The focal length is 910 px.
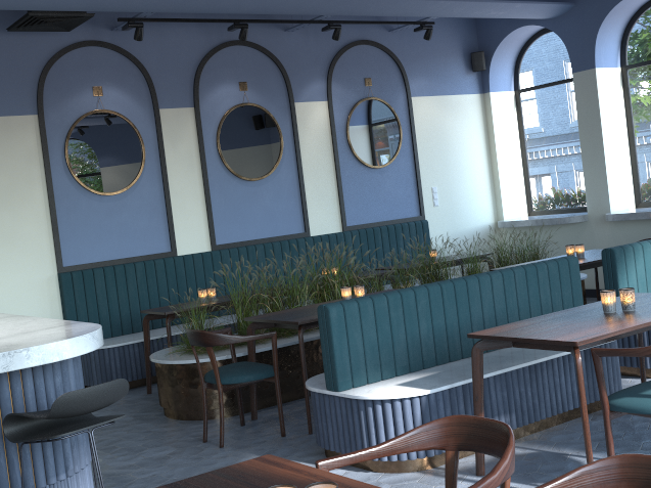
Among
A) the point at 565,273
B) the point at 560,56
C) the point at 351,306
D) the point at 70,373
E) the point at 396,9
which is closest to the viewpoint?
the point at 70,373

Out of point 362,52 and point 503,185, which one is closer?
point 362,52

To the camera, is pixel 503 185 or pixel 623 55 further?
pixel 503 185

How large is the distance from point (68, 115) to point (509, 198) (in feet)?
20.0

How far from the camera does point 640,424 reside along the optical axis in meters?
5.56

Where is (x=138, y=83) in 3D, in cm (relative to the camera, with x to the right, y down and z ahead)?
(-191, -164, 911)

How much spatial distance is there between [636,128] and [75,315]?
6841 mm

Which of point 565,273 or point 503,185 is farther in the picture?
point 503,185

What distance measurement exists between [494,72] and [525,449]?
766cm

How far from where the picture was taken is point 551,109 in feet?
39.1

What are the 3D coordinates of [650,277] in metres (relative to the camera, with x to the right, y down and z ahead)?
(2.40, 0.25, 6.94)

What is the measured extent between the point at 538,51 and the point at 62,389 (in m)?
9.47

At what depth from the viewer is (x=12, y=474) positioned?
12.2 ft

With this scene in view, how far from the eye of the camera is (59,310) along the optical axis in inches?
336

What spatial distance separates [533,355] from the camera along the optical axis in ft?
18.6

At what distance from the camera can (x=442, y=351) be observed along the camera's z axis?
566 cm

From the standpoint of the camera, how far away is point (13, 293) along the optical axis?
27.1 feet

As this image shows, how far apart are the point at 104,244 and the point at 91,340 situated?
204 inches

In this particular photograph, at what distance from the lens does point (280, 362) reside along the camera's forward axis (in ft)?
23.2

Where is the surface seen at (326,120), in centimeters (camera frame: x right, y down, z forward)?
(1, -144, 1055)

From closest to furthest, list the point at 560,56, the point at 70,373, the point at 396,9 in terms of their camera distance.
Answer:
1. the point at 70,373
2. the point at 396,9
3. the point at 560,56

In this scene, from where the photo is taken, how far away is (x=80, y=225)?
342 inches

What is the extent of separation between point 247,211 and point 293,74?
1699mm
